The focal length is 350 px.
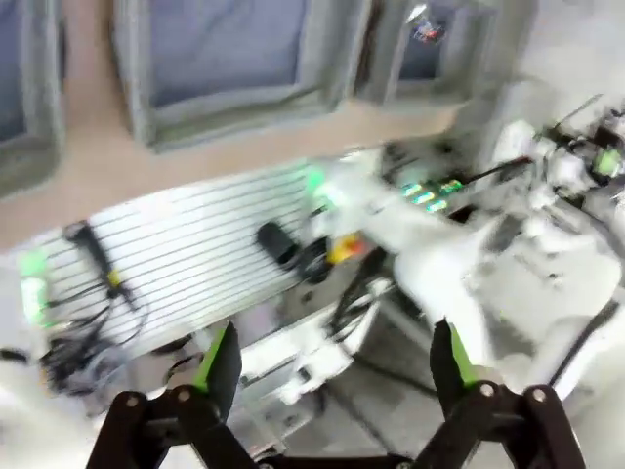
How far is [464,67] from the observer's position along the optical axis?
0.641 m

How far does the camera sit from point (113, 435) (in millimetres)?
78

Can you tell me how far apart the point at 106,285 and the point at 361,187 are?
23.13 inches

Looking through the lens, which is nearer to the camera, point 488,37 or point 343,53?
point 343,53

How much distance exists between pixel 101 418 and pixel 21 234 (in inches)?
21.73

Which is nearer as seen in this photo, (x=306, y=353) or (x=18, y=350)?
(x=18, y=350)

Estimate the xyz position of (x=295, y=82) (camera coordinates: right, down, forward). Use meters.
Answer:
(-0.030, -0.223, 0.469)

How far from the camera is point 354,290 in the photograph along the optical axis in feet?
3.524

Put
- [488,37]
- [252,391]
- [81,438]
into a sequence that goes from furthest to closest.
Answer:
[252,391] > [81,438] > [488,37]

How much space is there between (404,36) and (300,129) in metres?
0.217

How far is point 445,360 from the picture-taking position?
4.57 inches

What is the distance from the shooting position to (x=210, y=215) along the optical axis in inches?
27.82

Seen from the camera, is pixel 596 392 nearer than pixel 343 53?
No

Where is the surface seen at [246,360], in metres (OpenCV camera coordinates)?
(-0.192, 0.331, 0.930)

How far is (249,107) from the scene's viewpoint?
441mm

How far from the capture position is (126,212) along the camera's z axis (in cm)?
57.6

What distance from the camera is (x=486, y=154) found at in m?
1.539

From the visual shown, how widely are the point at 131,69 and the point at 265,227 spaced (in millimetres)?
588

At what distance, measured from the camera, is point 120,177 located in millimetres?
396

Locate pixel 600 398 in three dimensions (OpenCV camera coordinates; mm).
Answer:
(2678, 1492, 2324)

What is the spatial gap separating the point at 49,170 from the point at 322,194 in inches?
25.43

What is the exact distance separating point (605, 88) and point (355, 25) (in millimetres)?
2883

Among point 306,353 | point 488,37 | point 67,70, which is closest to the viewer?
point 67,70
